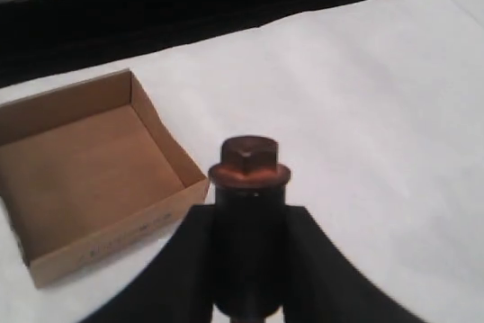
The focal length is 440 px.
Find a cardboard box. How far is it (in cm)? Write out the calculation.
Position in the image: (85, 165)
Edge pixels: (56, 90), (126, 244)
Span in pixels = √((126 - 56)² + (244 - 90)²) = 169 px
Physical span ≈ 15.9 cm
Distance from the camera = focal length × physical span / span in pixels = 440 × 15.9 / 169 = 41.4 cm
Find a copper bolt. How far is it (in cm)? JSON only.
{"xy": [249, 165], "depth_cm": 10.5}
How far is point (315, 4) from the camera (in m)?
0.691
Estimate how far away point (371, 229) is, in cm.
41.7
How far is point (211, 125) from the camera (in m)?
0.480
